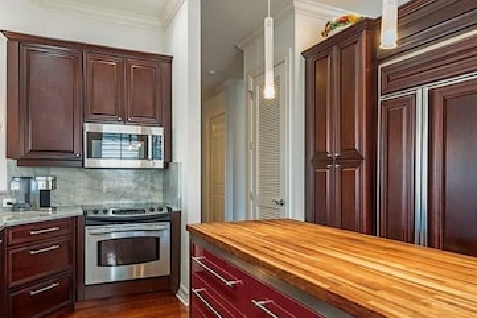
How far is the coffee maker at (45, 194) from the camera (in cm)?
315.0
